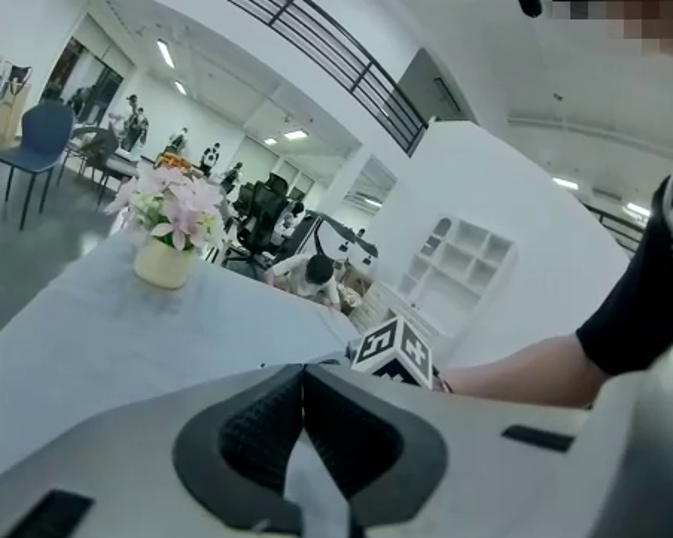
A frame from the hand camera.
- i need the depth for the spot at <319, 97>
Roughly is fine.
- 257 cm
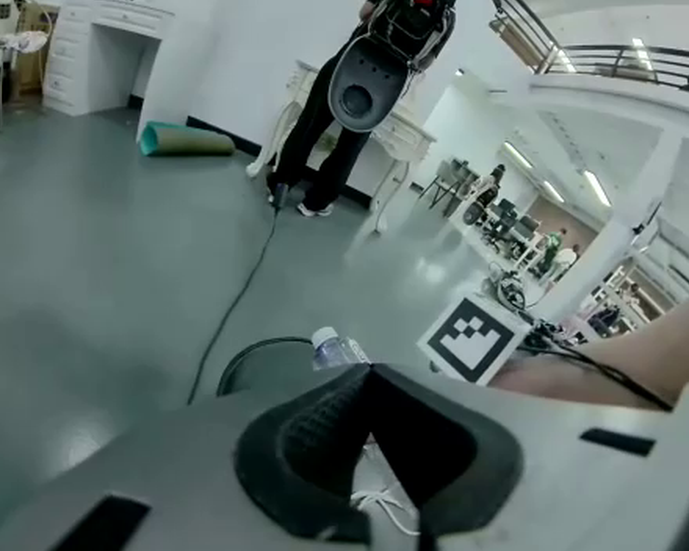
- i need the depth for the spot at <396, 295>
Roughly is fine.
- 118 cm
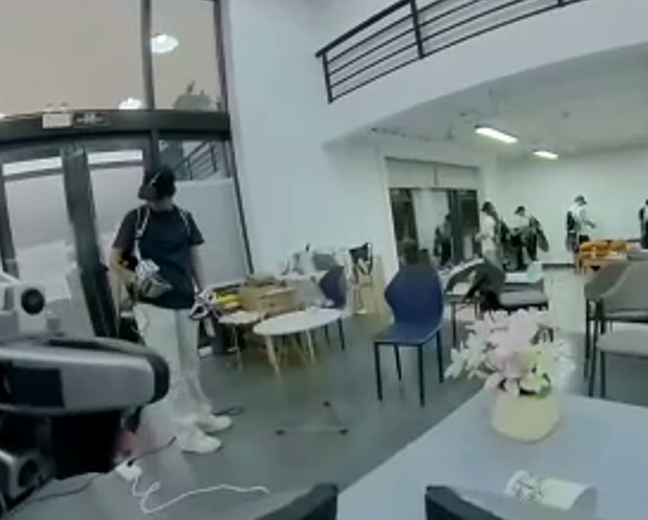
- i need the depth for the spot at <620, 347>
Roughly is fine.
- 133 cm
